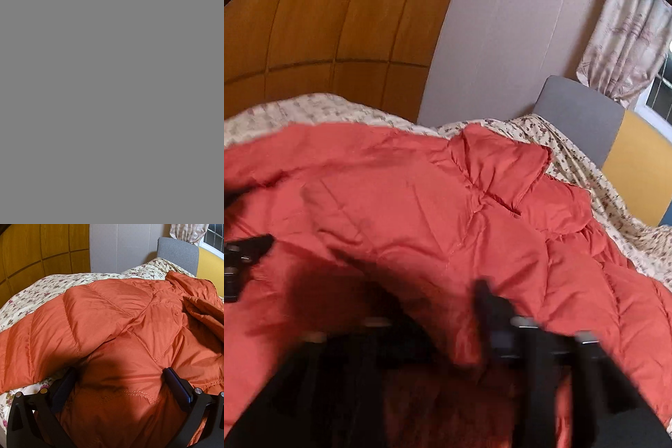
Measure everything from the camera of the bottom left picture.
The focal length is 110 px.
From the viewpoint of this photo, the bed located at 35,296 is 320 millimetres away.
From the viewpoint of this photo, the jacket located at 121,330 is 115 millimetres away.
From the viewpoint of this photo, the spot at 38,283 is 420 millimetres away.
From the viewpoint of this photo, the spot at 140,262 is 1059 millimetres away.
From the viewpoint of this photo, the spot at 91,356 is 107 millimetres away.
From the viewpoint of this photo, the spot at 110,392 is 83 millimetres away.
